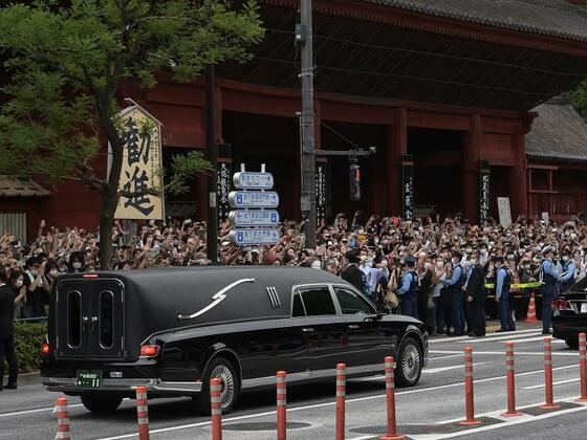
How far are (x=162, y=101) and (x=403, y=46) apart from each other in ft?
30.5

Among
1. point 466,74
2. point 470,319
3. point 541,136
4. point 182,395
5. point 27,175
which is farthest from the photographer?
point 541,136

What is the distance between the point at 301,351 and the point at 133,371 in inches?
98.5

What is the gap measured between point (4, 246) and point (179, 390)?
29.7ft

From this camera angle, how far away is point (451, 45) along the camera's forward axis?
42.3m

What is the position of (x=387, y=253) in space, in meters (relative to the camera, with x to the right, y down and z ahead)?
(2.24, 0.79, 31.55)

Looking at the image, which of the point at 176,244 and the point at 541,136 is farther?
the point at 541,136

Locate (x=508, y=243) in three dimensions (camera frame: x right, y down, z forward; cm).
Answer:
(580, 63, 3553)

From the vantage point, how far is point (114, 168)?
22.7 m

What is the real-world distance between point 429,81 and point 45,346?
30.0 metres

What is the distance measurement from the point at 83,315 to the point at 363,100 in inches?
1107

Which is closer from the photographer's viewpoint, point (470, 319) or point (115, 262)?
point (115, 262)

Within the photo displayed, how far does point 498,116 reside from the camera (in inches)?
1923

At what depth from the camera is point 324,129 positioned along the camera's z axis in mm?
45343

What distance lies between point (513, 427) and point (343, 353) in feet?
12.9

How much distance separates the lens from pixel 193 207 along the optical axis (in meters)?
38.8

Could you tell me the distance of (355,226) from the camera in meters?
35.2

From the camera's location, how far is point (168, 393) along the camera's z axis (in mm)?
14767

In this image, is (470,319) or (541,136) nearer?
(470,319)

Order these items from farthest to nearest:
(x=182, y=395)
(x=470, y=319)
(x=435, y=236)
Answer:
(x=435, y=236) > (x=470, y=319) > (x=182, y=395)

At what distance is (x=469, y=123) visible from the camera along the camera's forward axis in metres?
47.5

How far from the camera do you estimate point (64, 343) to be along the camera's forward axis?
15565mm

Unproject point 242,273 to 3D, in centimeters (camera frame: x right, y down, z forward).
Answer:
(-62, 66, 1617)
